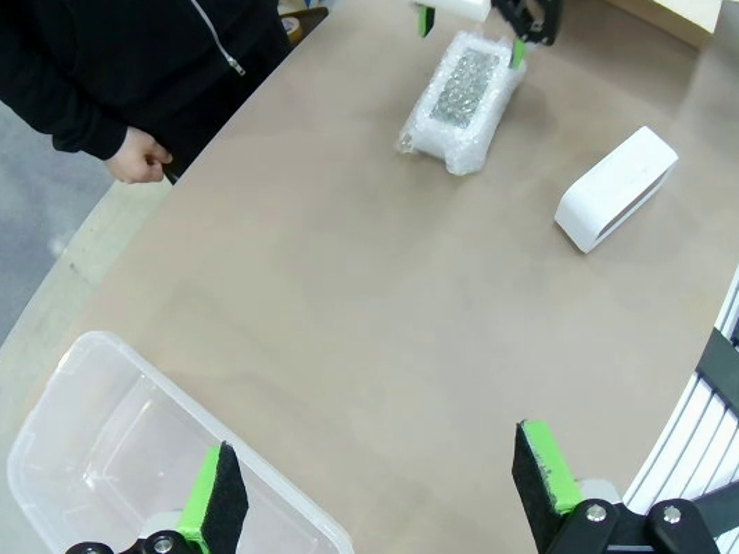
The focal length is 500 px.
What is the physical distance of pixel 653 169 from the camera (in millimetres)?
415

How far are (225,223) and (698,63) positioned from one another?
0.644m

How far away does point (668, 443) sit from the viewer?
1.733 ft

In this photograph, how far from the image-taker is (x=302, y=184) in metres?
0.547

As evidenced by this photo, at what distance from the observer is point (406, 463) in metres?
0.437

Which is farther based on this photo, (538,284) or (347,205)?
(347,205)

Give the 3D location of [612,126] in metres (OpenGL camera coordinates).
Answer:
(0.278, 0.174, -0.512)

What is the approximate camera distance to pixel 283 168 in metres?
0.557

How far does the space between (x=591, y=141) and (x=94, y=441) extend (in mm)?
645

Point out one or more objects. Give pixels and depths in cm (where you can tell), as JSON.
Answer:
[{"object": "wrapped clock", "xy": [461, 100], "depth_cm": 49.1}, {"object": "clear bin", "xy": [112, 479]}]

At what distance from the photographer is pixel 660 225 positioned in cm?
46.9

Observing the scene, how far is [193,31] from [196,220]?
0.265 m

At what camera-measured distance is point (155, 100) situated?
62.8cm

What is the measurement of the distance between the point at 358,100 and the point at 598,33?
33.2 cm

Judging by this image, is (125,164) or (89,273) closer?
(125,164)

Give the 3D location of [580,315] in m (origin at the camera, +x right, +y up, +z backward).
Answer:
(0.204, -0.035, -0.455)

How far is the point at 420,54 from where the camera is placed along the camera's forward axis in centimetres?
58.2

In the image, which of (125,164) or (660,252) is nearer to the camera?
(660,252)
